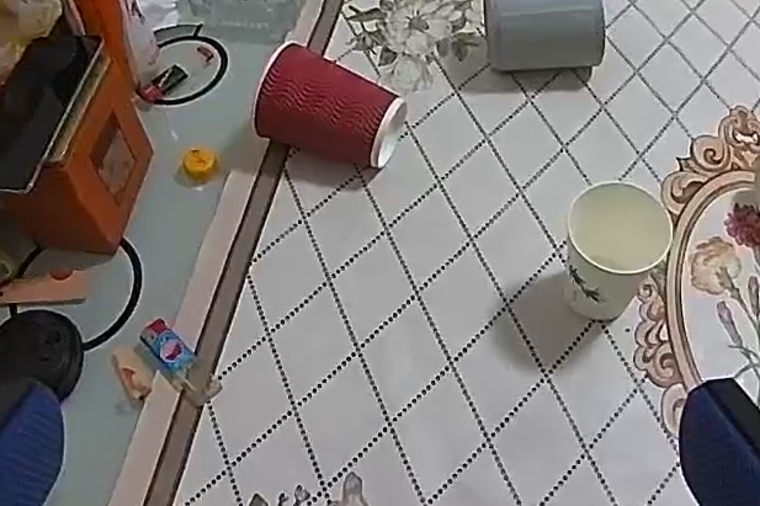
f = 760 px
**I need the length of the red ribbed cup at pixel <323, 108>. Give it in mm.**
about 122 millimetres

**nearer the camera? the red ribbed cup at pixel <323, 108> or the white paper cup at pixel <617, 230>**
the white paper cup

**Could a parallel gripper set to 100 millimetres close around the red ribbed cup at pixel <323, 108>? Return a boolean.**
true

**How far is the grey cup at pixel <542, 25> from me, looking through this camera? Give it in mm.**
about 659 millimetres

